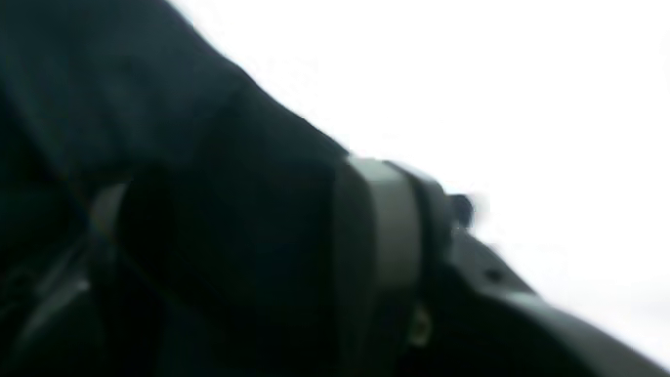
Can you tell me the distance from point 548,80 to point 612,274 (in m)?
0.074

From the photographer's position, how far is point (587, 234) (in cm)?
20.2

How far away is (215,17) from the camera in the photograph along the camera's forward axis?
0.168m

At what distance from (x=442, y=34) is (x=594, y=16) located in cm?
6.8

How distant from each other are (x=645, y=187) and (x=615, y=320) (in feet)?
0.174

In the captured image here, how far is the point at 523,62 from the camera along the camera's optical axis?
0.207 meters

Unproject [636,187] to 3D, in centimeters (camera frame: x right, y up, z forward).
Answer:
(11.1, 0.0, 21.4)

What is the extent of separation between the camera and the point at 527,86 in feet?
0.675

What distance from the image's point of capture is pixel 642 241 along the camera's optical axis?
0.689 feet

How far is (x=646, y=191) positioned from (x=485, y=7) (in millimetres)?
92

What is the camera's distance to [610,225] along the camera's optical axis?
207 mm

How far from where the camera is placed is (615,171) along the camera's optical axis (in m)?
0.213

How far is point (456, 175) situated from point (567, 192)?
4.5cm

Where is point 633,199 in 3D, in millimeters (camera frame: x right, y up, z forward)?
(109, -5, 213)

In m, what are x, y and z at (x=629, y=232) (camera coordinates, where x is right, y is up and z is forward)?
(0.107, -0.017, 0.209)

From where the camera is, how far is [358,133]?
0.178m

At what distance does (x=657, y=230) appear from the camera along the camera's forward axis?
214mm
